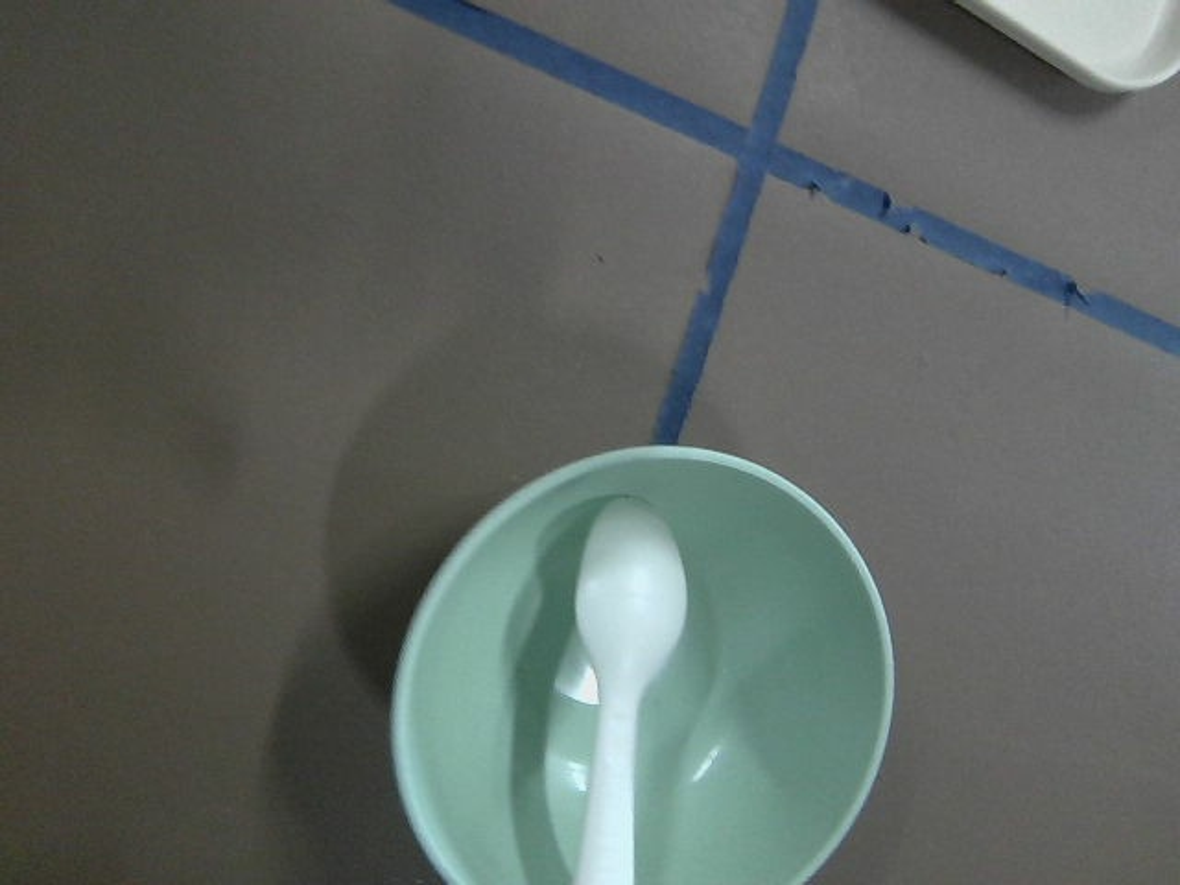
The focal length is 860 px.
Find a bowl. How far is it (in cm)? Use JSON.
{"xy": [764, 718], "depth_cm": 26.1}
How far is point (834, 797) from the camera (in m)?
0.24
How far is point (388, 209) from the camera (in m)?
0.24
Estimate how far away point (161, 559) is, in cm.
24.0
